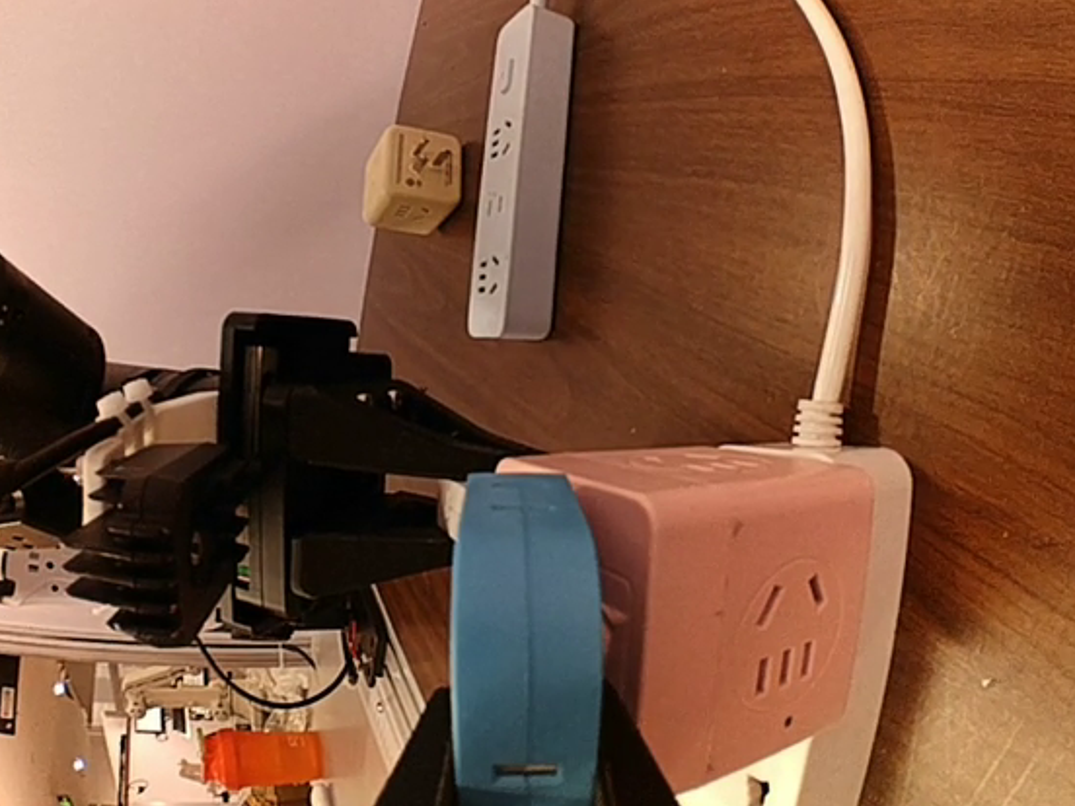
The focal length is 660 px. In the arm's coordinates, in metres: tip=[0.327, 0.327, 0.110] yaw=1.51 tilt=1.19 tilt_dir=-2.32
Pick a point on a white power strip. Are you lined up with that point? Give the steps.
White power strip: at (528, 113)
Going straight down, the gripper lands at: (716, 673)
Error right in the picture ≈ -0.144 m
Error up in the picture ≈ 0.216 m
Picture right, in the arm's axes = (cos(yaw), sin(yaw)) = (cos(1.51), sin(1.51)) = (0.061, 0.998)
Picture up, in the arm's axes = (-sin(yaw), cos(yaw)) = (-0.998, 0.061)
Move = error right × picture right + error up × picture up = -0.144 × (0.061, 0.998) + 0.216 × (-0.998, 0.061) = (-0.224, -0.131) m
Target = tip + move = (0.327, 0.327) + (-0.224, -0.131) = (0.103, 0.196) m
Distance to move = √((-0.224)² + (-0.131)²) = 0.259 m
Lined up (within 0.02 m)? 0.259 ≥ 0.02, so no
